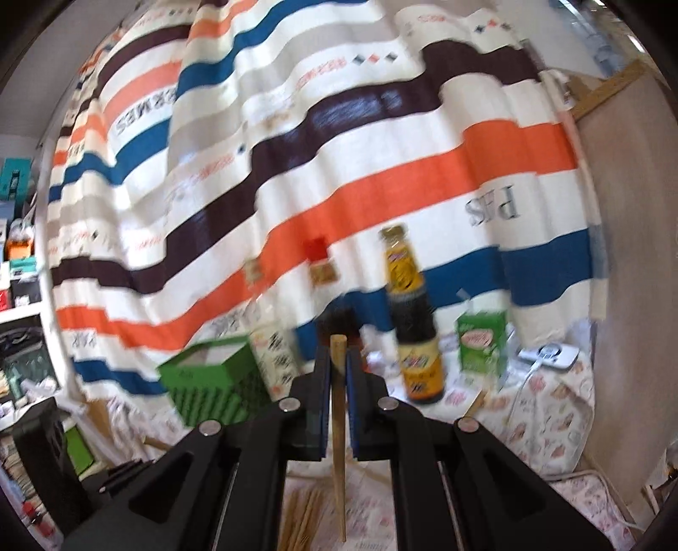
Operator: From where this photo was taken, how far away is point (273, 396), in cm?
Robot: About 38.1 cm
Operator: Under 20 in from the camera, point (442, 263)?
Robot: Yep
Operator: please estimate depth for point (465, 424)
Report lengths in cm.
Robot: About 6.5 cm
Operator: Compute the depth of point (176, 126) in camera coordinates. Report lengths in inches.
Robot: About 12.4 in
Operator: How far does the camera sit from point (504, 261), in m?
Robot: About 0.250 m
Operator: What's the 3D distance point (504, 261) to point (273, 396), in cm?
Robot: About 38.0 cm
